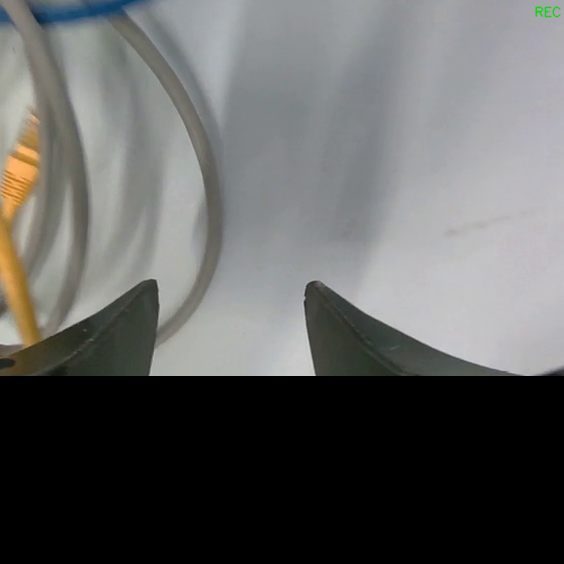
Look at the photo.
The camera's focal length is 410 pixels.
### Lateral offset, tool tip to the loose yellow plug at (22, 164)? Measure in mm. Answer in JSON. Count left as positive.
{"left_mm": 94}

